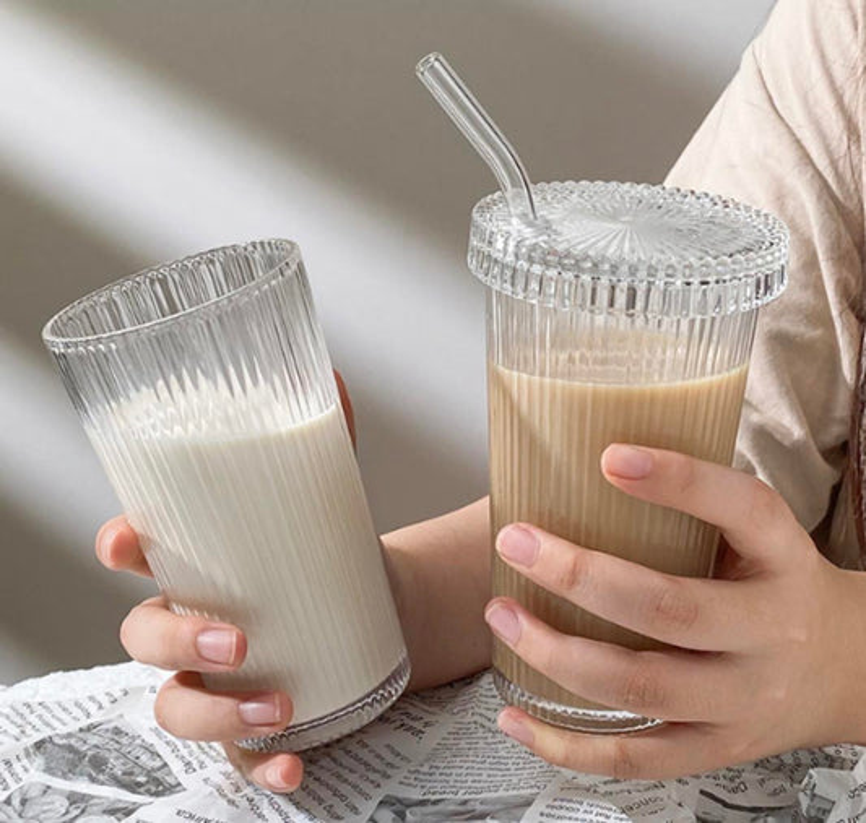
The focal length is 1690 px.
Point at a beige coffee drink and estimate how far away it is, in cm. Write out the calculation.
Pixel: (611, 379)
Endpoints: (553, 719), (645, 189)
Apparent size = √((645 − 553)² + (719 − 189)²) = 538 px
Real size ≈ 14.8 cm
Distance = focal length × real size / apparent size = 1690 × 14.8 / 538 = 46.5 cm
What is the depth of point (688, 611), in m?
0.462
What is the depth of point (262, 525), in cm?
48.8
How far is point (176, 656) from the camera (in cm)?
49.8
